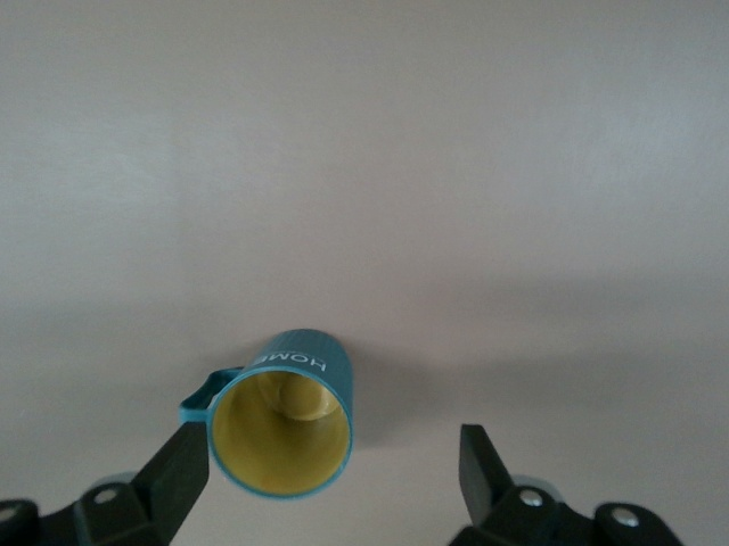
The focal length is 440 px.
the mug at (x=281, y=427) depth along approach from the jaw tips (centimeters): 16.3
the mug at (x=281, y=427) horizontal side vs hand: left
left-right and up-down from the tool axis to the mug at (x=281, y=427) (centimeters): left 5.3 / down 7.5
